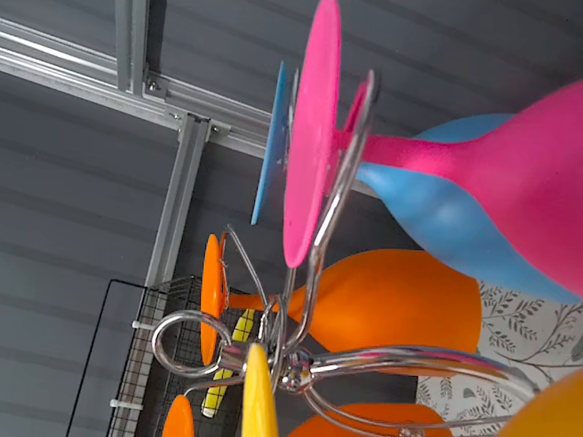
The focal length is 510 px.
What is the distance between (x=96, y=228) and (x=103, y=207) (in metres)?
0.027

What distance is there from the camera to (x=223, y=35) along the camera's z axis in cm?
58.7

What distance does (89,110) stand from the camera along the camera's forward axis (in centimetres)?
67.6

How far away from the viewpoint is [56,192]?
636 millimetres

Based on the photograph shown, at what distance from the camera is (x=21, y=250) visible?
60.6cm

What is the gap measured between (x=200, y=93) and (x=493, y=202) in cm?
56.3

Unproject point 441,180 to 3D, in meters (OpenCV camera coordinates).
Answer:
(0.059, -0.013, 0.206)

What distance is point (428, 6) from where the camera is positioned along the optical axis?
1.624ft

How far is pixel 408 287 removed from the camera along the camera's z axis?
29.2 centimetres

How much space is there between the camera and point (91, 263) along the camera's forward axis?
62.8 centimetres

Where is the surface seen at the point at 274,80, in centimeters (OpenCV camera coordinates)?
(-2.4, -15.7, 64.5)

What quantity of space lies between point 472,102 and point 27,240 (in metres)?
0.555

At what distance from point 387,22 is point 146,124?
344mm

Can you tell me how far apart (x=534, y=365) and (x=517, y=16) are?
30.7 cm

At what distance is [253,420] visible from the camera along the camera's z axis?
103 mm

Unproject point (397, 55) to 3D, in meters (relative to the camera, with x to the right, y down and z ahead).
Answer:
(0.111, -0.159, 0.562)

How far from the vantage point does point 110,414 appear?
1.906ft

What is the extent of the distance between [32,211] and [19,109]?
0.413 ft
